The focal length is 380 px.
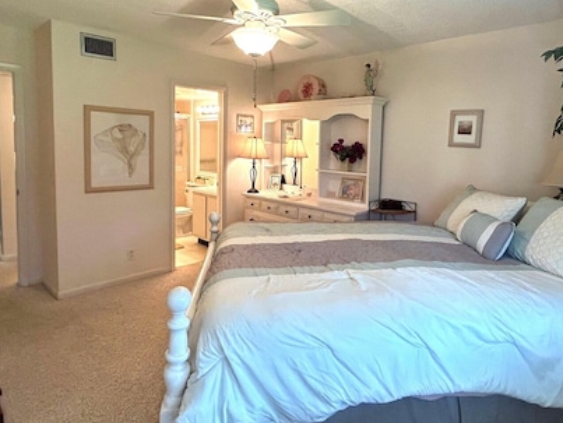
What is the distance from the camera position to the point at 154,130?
3.86 meters

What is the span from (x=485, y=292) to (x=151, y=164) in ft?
10.8

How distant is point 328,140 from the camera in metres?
4.25

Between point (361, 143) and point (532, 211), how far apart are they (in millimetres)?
1980

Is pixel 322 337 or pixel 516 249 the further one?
pixel 516 249

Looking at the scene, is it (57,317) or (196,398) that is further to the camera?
(57,317)

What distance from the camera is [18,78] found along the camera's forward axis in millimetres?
3451

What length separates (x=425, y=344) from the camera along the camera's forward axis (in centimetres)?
153

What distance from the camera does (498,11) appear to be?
247 cm

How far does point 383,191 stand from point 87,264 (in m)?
2.95

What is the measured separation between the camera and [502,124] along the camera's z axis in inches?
116

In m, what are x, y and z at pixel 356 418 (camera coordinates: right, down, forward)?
(0.32, 0.84, 1.62)

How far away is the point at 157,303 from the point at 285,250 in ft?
5.95

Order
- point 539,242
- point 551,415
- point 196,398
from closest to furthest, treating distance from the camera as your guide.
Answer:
1. point 196,398
2. point 551,415
3. point 539,242

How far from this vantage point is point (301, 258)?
6.80 feet

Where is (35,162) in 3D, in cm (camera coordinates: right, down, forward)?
(-233, -49, 367)

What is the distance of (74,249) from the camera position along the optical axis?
11.7ft

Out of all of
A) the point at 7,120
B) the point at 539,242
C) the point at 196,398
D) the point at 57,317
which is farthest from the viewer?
the point at 7,120

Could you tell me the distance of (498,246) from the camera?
6.96 feet

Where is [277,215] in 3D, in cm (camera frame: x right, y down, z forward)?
(-4, 2, 434)

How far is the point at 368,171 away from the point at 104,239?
266 cm

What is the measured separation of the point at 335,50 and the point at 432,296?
296 cm

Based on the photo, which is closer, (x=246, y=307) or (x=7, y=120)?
(x=246, y=307)
